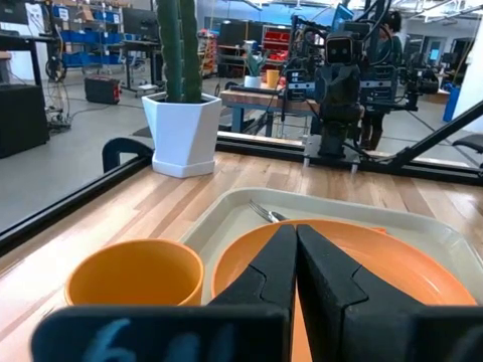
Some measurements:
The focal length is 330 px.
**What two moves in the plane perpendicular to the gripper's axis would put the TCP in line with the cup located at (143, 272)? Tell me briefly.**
You'd go 9.6 cm to the left and 7.7 cm down.

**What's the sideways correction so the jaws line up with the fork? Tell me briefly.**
Should be 0.7 cm to the left.

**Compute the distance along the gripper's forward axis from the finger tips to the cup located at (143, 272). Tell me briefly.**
9.2 cm.

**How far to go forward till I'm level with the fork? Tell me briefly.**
Estimated 34.3 cm.

